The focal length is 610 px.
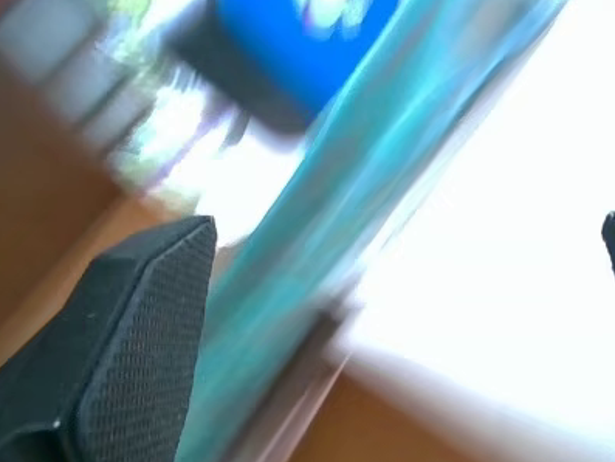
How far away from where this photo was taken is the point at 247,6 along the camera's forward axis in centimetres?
44.7

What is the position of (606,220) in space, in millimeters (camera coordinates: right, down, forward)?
(52, -2, 103)

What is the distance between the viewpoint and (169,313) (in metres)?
0.083

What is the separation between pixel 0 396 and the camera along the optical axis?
64 millimetres

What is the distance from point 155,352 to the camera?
7.8 cm

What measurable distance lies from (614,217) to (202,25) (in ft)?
1.307

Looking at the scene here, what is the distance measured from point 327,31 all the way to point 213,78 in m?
0.108

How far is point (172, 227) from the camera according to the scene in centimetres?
9.6

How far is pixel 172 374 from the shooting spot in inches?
3.36

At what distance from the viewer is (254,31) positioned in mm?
450

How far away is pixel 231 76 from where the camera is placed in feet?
1.563

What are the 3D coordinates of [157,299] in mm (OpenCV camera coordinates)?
(-19, 8, 79)

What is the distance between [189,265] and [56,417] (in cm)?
3.5

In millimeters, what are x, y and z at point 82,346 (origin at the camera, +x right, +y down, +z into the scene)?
(-24, 12, 67)

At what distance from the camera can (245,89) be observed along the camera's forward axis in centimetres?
48.5
